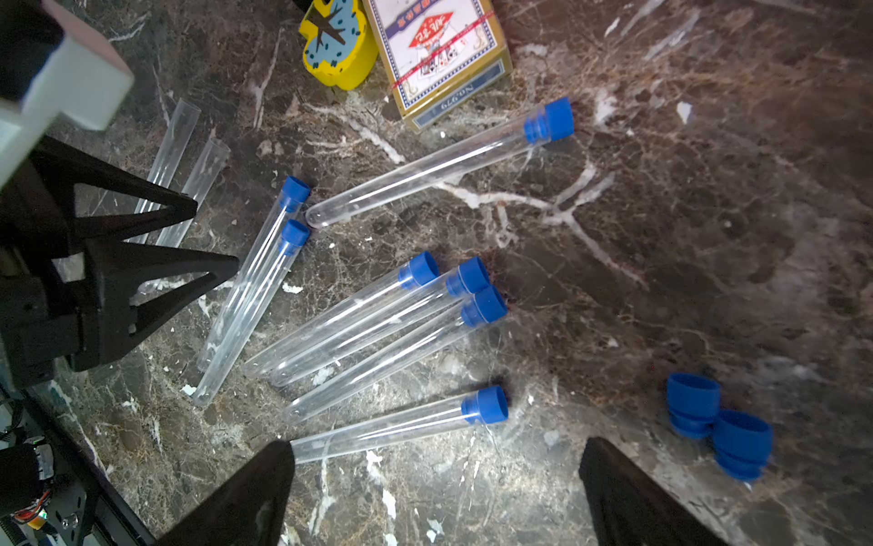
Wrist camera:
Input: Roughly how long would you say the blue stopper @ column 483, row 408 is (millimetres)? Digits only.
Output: 21
